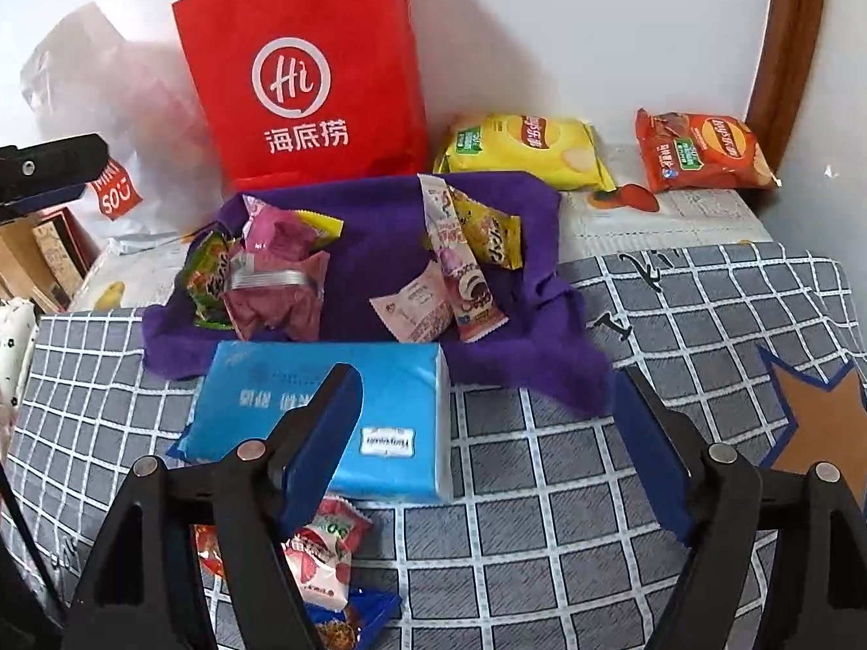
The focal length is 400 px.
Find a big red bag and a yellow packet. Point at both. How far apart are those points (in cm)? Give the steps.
Big red bag: pixel (301, 48), depth ≈ 29.1 cm
Yellow packet: pixel (549, 148), depth ≈ 41.5 cm
Offset across the image ≈ 24.2 cm
Depth offset = 41.5 − 29.1 = 12.4 cm
Total distance = √(offset across the image² + depth offset²) = √(24.2² + 12.4²) = 27.2 cm
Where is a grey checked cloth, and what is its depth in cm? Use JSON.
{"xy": [549, 560], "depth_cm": 17.7}
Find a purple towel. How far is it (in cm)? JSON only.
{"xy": [542, 350], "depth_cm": 24.0}
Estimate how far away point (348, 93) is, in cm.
32.7
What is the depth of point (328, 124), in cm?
34.8
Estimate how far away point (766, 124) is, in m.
0.44
